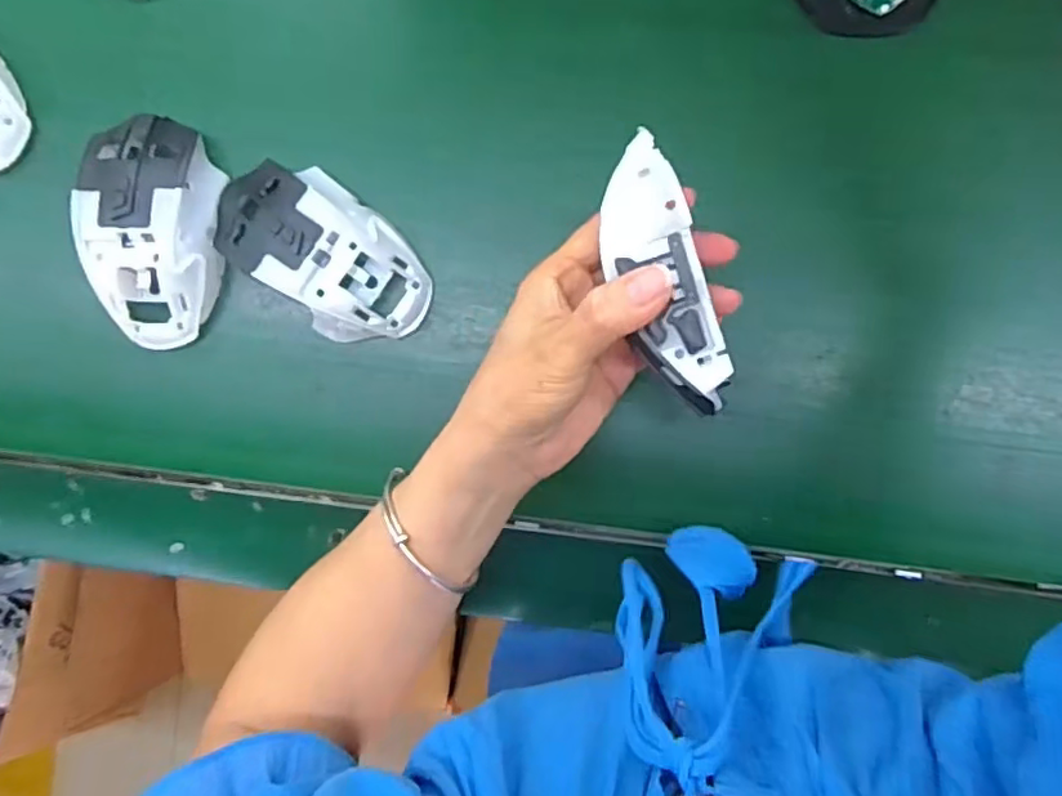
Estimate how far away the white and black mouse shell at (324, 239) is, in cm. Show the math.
Endpoints: (232, 180), (419, 327)
Real size: about 12.3 cm
Size in the image = sqrt((419 - 232)^2 + (327 - 180)^2) = 238 px
Focal length: about 720 px
Distance = focal length * real size / size in the image = 720 * 12.3 / 238 = 37.2 cm
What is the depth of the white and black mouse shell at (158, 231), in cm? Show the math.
Endpoints: (148, 113), (148, 350)
Real size: about 12.5 cm
Size in the image = 350 - 113 = 237 px
Distance = focal length * real size / size in the image = 720 * 12.5 / 237 = 38.0 cm
